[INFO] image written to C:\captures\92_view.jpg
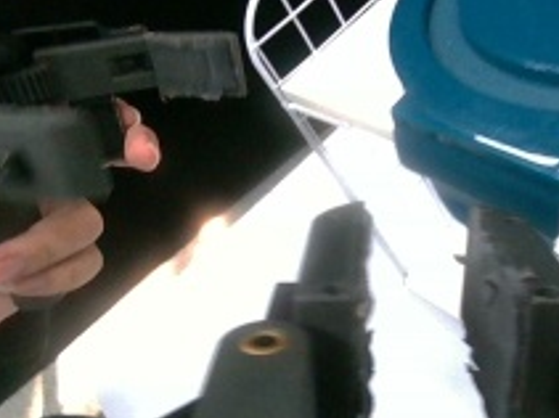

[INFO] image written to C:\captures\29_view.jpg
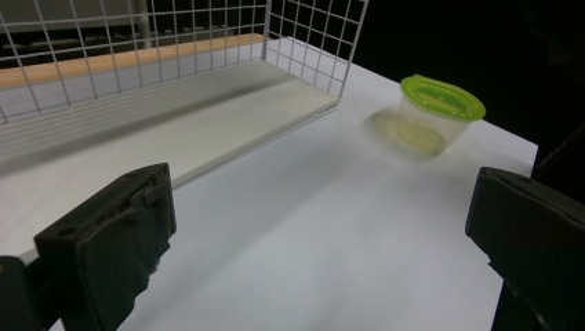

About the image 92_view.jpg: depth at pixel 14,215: 252 mm
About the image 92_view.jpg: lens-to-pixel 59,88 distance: 240 mm
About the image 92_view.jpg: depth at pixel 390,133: 246 mm
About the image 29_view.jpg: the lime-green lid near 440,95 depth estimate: 382 mm
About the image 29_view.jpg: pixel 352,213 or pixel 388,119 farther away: pixel 388,119
